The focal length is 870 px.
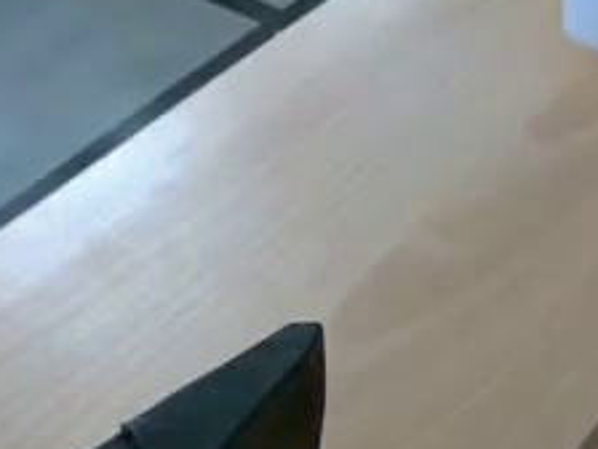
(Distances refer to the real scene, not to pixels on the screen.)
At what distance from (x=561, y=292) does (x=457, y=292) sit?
0.096ft

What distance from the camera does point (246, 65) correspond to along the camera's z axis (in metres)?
0.34

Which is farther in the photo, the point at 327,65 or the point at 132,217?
the point at 327,65

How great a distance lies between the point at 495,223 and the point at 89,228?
0.430 feet

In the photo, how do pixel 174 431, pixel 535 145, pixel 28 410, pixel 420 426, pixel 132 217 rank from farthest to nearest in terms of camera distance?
pixel 132 217 → pixel 535 145 → pixel 28 410 → pixel 420 426 → pixel 174 431

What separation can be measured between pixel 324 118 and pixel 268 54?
0.05 metres

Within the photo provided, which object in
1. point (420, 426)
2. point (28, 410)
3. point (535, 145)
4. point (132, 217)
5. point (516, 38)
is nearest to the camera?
point (420, 426)

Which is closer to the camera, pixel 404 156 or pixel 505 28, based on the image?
pixel 404 156

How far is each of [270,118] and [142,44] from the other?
1957mm

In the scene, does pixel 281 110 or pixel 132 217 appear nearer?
pixel 132 217

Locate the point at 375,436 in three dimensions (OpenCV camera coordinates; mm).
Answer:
(20, 53, 217)

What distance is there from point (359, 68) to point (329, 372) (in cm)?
13.5

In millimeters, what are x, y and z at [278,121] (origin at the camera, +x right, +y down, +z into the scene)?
(-6, -37, 313)

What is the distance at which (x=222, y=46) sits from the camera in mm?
2115

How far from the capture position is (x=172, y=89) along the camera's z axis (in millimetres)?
2036

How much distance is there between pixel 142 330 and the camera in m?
0.26

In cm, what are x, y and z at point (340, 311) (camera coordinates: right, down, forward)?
(1.3, 2.5, 24.8)

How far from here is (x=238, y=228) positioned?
0.28m

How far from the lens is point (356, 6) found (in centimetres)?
35.5

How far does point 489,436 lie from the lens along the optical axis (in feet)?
0.68

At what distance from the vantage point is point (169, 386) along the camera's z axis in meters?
0.24

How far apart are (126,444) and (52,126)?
6.696 feet

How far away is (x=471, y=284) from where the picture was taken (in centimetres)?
24.2
